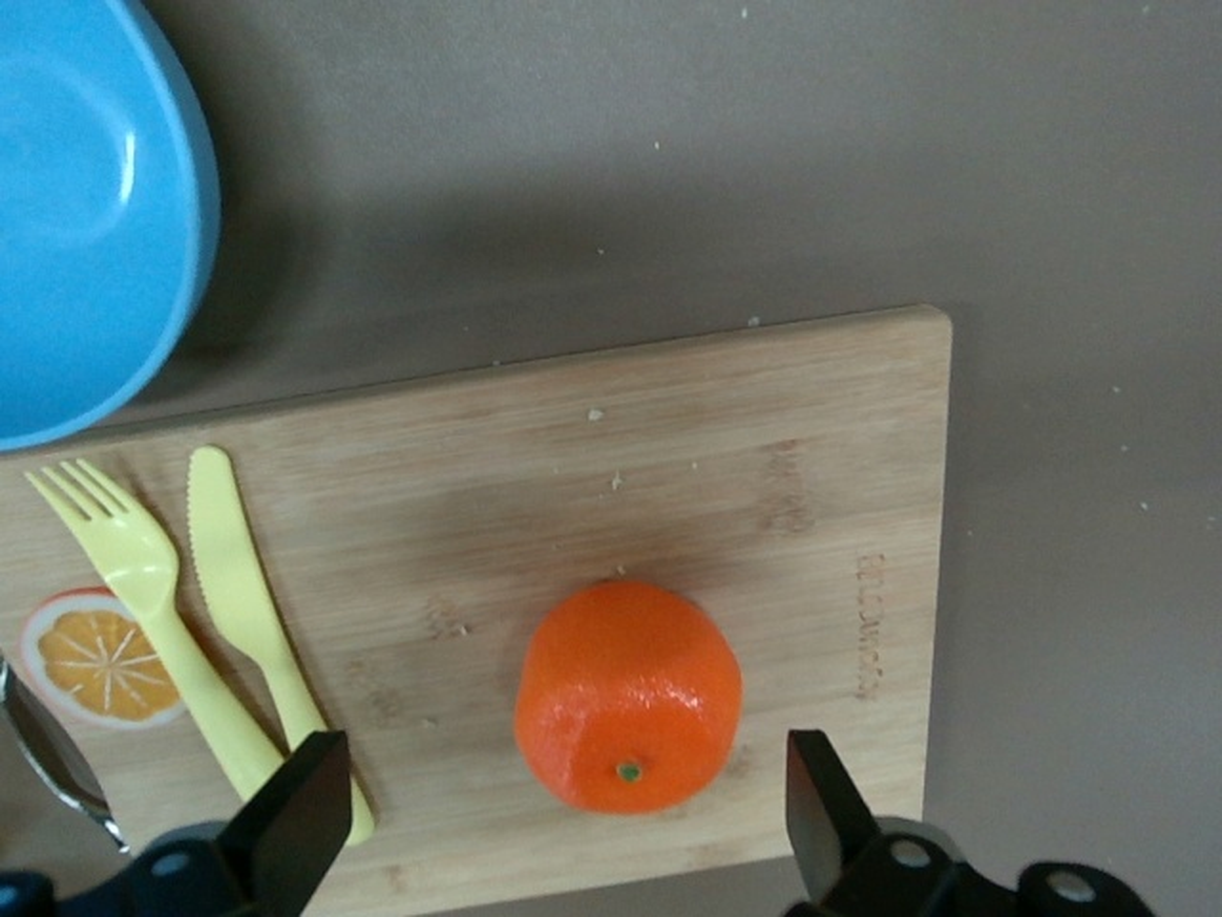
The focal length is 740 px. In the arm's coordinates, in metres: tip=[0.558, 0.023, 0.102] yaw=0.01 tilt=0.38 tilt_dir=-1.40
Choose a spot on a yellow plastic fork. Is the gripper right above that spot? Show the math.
Yellow plastic fork: at (134, 608)
Going straight down, the gripper lands at: (566, 528)
Offset right in the picture ≈ -0.140 m
Offset up in the picture ≈ -0.016 m
Picture right, in the arm's axes = (cos(yaw), sin(yaw)) = (cos(0.01), sin(0.01)) = (1.000, 0.010)
Picture up, in the arm's axes = (-sin(yaw), cos(yaw)) = (-0.010, 1.000)
Move = offset right × picture right + offset up × picture up = -0.140 × (1.000, 0.010) + (-0.016) × (-0.010, 1.000) = (-0.140, -0.017) m
Goal = tip + move = (0.558, 0.023) + (-0.140, -0.017) = (0.418, 0.006) m
Length of the move = √((-0.140)² + (-0.017)²) = 0.141 m
Lined up (within 0.02 m)? 0.141 ≥ 0.02, so no
